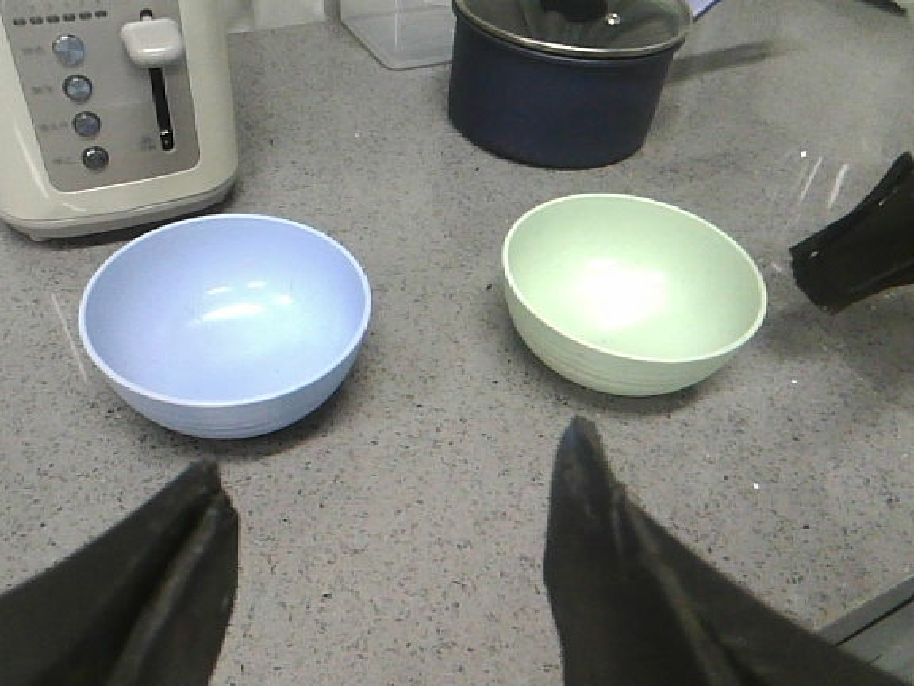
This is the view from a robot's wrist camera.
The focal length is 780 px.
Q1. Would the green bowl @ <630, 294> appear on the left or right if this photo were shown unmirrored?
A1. right

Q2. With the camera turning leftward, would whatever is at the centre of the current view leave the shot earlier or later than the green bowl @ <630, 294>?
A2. later

